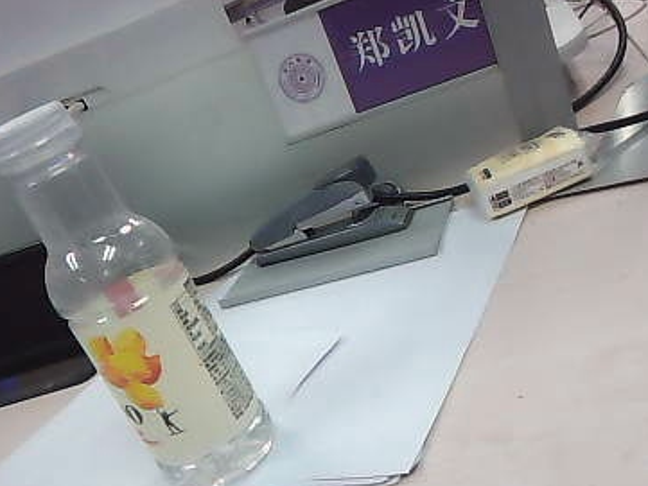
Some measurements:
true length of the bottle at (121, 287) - 20.1 cm.
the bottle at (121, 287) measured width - 6.0 cm.
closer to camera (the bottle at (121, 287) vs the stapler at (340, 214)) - The bottle.
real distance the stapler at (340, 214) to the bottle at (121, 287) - 29.3 cm.
